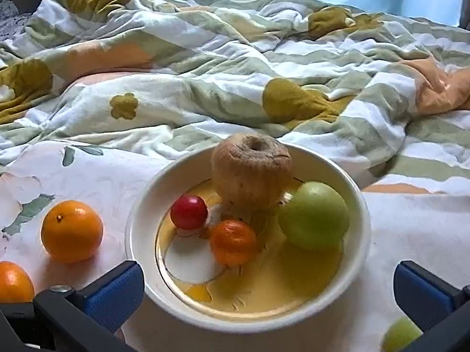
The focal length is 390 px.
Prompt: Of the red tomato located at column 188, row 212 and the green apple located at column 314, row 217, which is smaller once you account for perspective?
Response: the red tomato

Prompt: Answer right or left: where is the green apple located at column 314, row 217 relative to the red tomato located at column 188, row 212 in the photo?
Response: right

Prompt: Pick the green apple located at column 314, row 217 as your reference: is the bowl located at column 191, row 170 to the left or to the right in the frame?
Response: left

